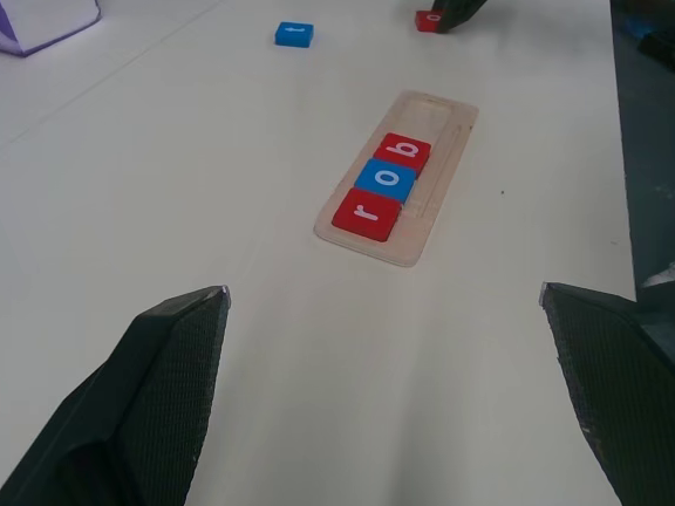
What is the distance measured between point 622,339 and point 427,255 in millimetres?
185

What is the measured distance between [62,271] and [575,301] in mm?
249

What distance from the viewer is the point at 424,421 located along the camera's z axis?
0.636 feet

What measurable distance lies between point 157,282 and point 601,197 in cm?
28.0

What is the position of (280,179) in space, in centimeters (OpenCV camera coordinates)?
(-3.6, -4.8, 30.1)

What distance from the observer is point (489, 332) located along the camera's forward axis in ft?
0.74

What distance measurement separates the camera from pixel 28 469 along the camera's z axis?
0.06 metres

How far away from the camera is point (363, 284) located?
24.4 cm

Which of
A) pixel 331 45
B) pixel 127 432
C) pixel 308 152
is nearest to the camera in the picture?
pixel 127 432

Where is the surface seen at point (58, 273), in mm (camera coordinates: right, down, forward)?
(-148, 11, 245)

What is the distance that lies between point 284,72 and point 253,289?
0.788 ft

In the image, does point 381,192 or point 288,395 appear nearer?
point 288,395

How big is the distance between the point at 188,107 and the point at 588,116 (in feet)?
1.05

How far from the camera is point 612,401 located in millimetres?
76

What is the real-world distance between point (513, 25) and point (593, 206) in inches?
11.42

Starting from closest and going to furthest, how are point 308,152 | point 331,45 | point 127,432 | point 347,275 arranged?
point 127,432
point 347,275
point 308,152
point 331,45

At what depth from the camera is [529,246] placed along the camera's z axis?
0.872 feet

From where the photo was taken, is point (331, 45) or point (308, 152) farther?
point (331, 45)

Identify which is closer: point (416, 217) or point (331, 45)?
point (416, 217)

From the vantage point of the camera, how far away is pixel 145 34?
1.485 feet

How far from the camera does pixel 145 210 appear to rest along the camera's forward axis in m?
0.28

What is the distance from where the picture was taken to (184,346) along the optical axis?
0.260 ft

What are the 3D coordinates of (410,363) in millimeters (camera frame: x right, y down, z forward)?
(34, 51, 212)
